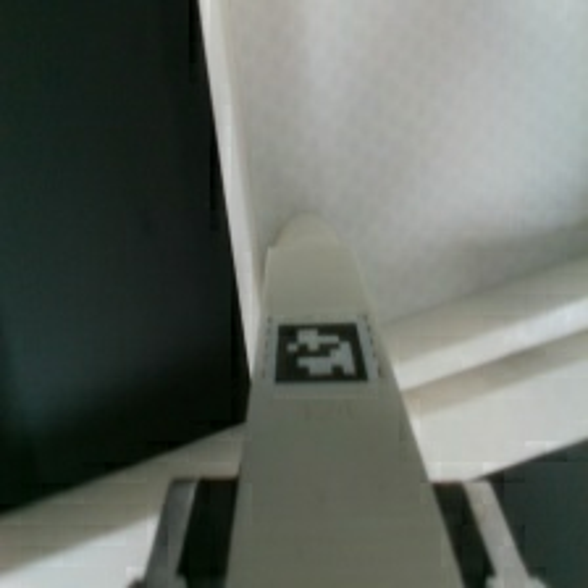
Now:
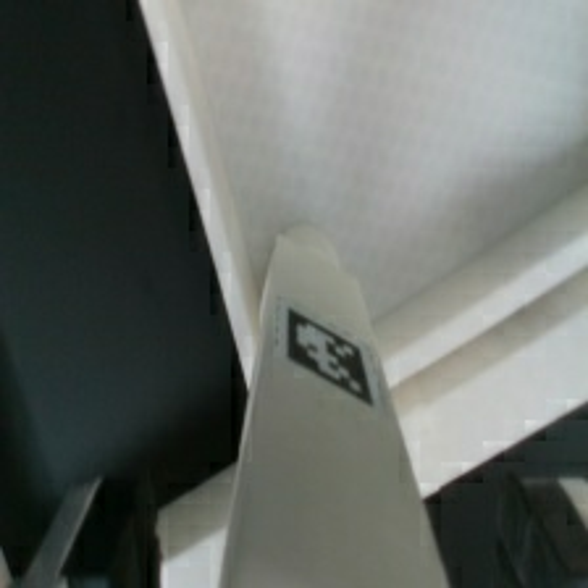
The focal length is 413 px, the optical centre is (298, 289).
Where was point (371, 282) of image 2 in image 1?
[373, 290]
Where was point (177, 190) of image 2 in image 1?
[192, 143]
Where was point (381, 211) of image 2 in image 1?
[390, 225]
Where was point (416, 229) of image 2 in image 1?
[420, 252]
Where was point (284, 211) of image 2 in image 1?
[297, 196]
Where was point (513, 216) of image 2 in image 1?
[509, 266]
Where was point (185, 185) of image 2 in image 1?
[201, 140]
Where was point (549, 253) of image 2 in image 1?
[545, 308]
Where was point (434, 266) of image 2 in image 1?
[433, 292]
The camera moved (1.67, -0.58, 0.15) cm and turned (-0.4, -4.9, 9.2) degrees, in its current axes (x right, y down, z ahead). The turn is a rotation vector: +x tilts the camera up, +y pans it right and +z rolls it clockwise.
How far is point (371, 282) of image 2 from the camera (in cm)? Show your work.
Same point in image 1: (373, 290)
Lens distortion: small
Corrected for the turn = (373, 290) rotated by (0.4, 4.9, -9.2) degrees = (409, 272)
Parallax in x = 409 - 371 = 38 px
Pixels from centre = 409 - 298 = 111 px
Depth = (focal length * move right - pixels from centre * move ahead) / parallax = (413 * 1.67 - 111 * 0.15) / 38 = (689.71 - 16.65) / 38 = 673.06 / 38 = 17.7 cm
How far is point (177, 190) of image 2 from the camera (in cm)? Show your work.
Same point in image 1: (192, 143)
Lens distortion: small, but non-square pixels can throw off triangulation
Estimated depth ≈ 17.2 cm
